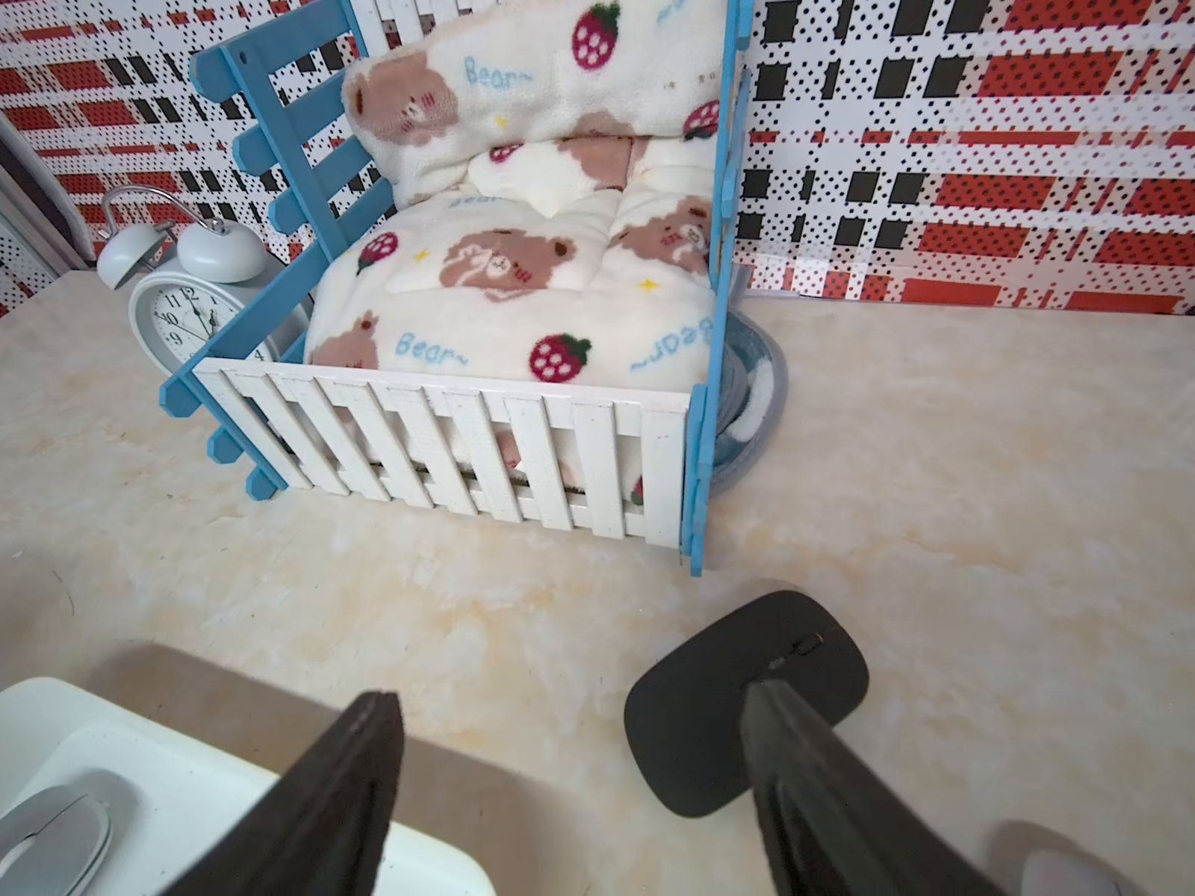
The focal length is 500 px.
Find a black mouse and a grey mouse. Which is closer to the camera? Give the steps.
Black mouse: at (778, 639), depth ~ 23.7 cm
Grey mouse: at (41, 850), depth ~ 21.4 cm
Compare the depths: 21.4 < 23.7
Closer to the camera: grey mouse
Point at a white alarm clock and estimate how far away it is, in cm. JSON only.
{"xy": [210, 275], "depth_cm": 32.2}
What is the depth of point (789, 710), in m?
0.085
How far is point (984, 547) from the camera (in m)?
0.270
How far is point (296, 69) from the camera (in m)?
0.455
